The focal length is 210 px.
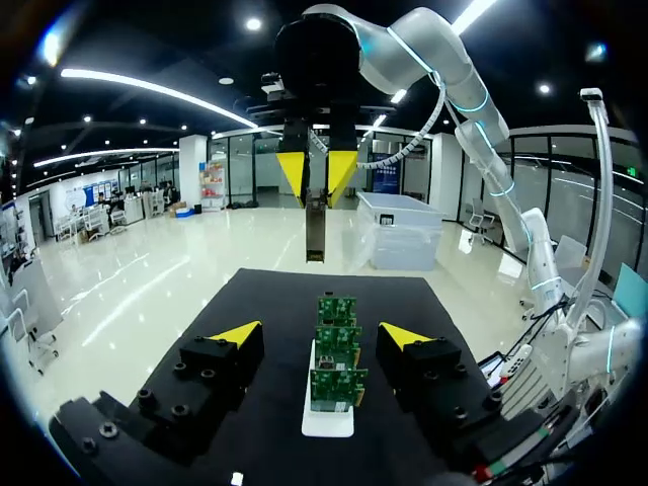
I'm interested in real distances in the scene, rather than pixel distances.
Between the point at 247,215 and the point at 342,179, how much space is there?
5374 millimetres

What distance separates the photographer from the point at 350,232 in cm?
379.7

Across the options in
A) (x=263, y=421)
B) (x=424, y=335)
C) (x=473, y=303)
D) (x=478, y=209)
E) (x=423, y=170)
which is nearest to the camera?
(x=263, y=421)

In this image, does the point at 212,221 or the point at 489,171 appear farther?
the point at 212,221

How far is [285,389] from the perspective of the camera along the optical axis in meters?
0.316

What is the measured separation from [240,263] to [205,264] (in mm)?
508

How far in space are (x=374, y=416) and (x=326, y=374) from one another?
16.5 centimetres

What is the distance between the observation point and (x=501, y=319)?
143.9cm

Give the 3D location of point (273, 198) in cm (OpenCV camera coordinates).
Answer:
(-140.2, -128.0, 552.4)

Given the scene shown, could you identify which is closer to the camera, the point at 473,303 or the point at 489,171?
the point at 489,171

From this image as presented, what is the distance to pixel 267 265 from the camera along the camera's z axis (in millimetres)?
2538

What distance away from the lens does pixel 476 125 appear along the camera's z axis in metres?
0.388

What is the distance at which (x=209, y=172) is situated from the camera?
15.900ft

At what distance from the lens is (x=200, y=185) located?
4.934 meters

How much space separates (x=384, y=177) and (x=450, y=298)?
12.200 feet

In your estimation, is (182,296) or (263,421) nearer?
(263,421)

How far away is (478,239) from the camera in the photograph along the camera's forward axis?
12.740 ft

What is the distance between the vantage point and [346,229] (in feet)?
13.147

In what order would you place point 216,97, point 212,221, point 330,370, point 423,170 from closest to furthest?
point 330,370, point 216,97, point 212,221, point 423,170

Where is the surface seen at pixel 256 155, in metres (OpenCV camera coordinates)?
(-1.937, -2.547, 5.357)

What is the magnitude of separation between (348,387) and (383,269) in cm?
229.5

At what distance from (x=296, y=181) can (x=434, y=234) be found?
250.3cm

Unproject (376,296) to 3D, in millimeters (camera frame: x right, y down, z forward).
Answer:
(154, 152, 631)
